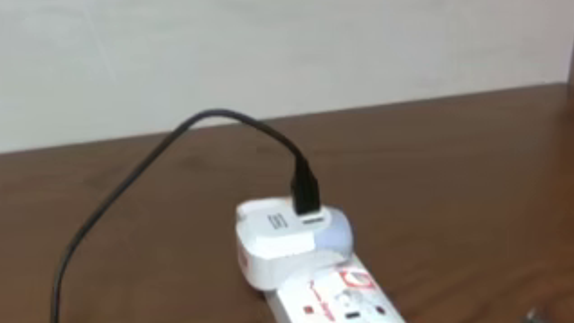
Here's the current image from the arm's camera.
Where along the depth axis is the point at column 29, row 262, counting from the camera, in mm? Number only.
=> 412
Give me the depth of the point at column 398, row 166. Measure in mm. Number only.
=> 555
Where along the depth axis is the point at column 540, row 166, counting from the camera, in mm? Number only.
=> 558
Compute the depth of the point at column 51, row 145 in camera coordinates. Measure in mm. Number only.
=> 586
